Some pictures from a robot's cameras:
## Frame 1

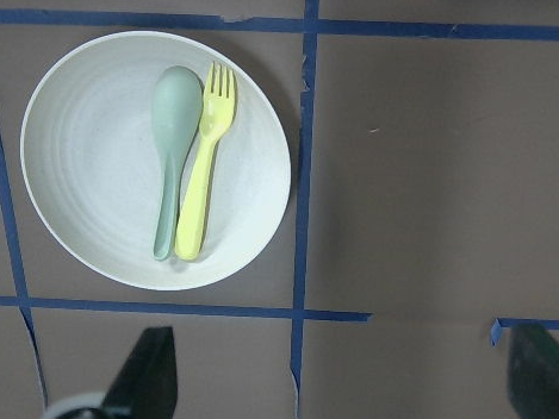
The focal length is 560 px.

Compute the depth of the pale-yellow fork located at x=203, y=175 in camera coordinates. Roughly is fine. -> 0.42 metres.
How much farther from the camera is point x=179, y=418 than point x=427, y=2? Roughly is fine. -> 0.15 metres.
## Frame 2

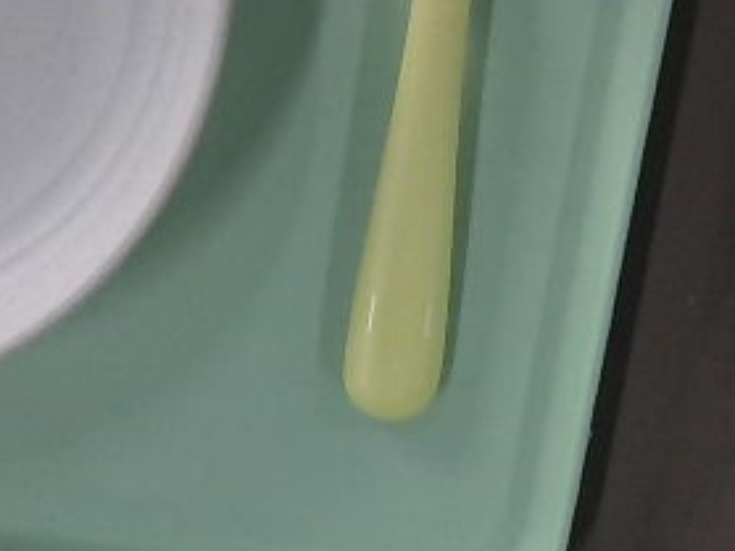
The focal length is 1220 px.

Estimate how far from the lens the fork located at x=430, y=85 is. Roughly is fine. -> 0.26 metres.
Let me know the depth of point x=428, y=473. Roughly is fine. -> 0.29 metres.
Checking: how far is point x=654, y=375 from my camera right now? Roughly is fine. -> 0.28 metres.
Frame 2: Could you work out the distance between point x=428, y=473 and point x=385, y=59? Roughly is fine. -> 0.10 metres.
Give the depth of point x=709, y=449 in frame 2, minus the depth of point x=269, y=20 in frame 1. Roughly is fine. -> -0.11 metres.
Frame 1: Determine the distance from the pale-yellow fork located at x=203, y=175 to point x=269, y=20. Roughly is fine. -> 0.12 metres.
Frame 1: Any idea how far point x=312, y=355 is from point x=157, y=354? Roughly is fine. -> 0.38 metres.
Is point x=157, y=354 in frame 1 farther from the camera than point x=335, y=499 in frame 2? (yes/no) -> No.
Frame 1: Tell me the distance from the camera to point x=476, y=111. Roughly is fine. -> 0.40 metres.
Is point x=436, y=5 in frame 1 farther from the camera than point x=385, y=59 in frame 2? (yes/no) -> Yes.
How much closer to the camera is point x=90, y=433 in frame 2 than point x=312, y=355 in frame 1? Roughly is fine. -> 0.20 metres.
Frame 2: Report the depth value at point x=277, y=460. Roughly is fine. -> 0.29 metres.
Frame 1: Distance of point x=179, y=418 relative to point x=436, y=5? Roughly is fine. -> 0.42 metres.
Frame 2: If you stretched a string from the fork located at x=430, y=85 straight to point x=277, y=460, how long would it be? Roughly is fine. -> 0.10 metres.
